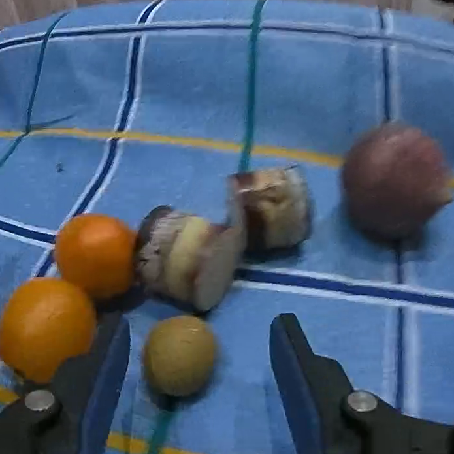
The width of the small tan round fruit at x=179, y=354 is 0.9 in.
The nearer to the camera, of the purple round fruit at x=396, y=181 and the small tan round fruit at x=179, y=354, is the small tan round fruit.
